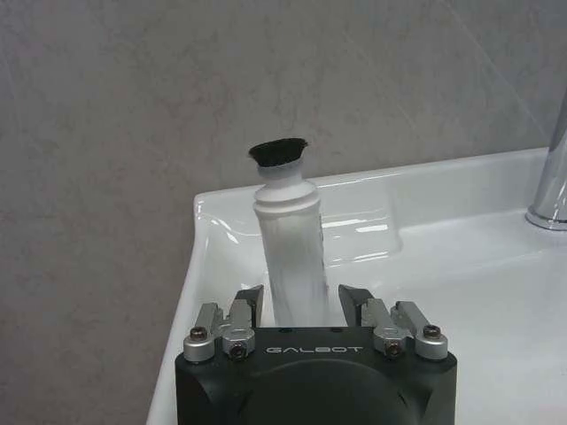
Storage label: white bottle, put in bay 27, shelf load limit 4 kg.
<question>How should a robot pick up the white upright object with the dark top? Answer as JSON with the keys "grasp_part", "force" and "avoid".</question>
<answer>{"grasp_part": "white body", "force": "gentle", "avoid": "pressing on the dark top"}</answer>
<question>what is distance of the white bottle at (291,257) to the camera
Reply in plain English.</question>
<answer>About 7.9 in from the camera.</answer>
<question>Is distance camera to the surface at (522,267) smaller than 20 in? Reply YES or NO.</question>
<answer>YES</answer>
<question>If you stretched a string from the white bottle at (291,257) straight to the surface at (446,128), how long would it be? Reply in plain English.</question>
<answer>My estimate is 12.0 in.</answer>
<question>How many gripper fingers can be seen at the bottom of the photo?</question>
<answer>Two fingers</answer>
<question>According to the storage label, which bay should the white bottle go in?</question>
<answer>The white bottle should go in bay 27.</answer>
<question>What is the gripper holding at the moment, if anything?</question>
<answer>Nothing yet</answer>
